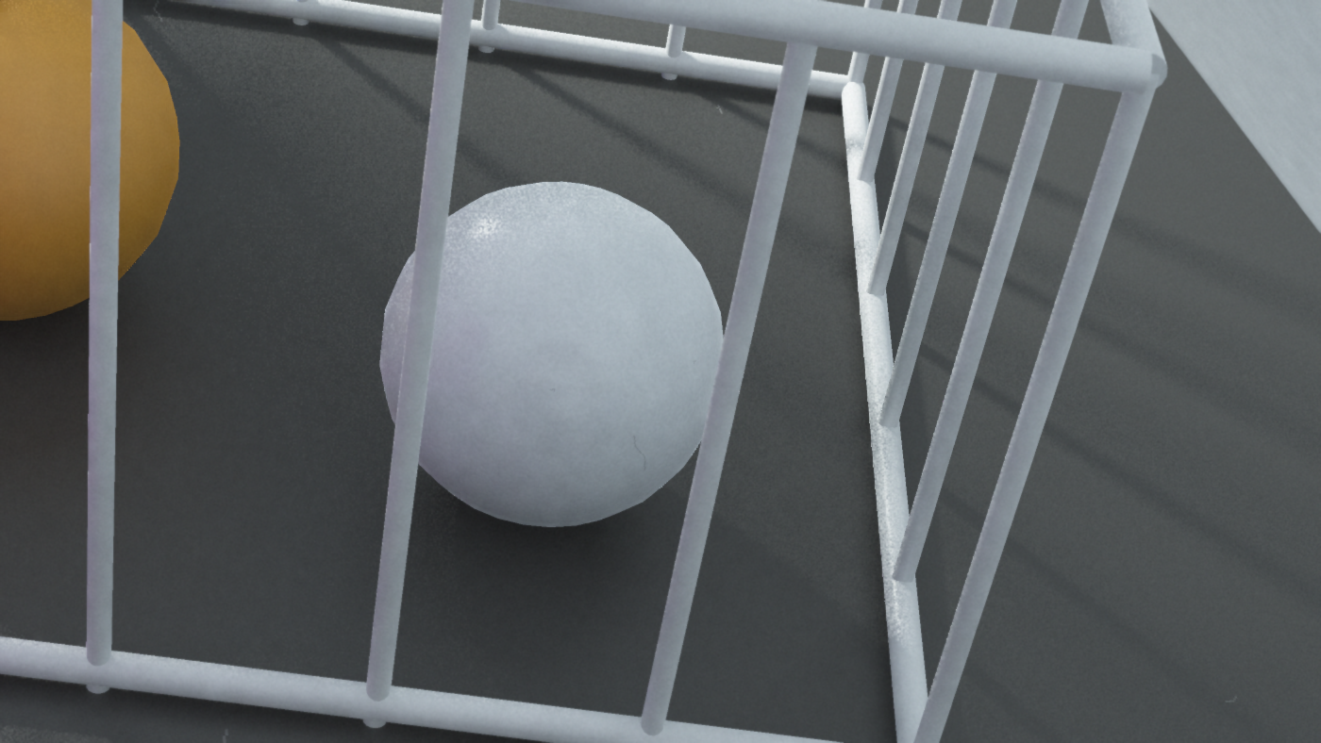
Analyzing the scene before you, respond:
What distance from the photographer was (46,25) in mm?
427

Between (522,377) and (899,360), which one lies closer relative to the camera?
(522,377)

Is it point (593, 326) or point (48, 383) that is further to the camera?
point (48, 383)

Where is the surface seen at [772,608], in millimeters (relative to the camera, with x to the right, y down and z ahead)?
(21, 44, 425)

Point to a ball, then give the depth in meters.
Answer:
[560,354], 0.392 meters

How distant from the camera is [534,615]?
41.4cm

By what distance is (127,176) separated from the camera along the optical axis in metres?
0.431

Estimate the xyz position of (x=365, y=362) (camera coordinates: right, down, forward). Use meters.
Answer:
(-0.060, -0.002, 0.465)

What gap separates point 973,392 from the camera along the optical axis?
0.489 meters

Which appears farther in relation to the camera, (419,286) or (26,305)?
(26,305)

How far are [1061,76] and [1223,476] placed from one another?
19.4 cm

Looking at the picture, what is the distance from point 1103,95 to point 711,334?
0.232 metres

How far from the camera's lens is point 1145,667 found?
1.405ft

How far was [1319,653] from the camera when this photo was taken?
439 millimetres

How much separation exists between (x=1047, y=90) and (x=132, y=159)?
6.91 inches

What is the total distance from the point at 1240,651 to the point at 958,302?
114 mm

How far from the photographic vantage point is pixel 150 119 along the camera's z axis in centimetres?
43.7

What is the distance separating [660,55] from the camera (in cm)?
57.1
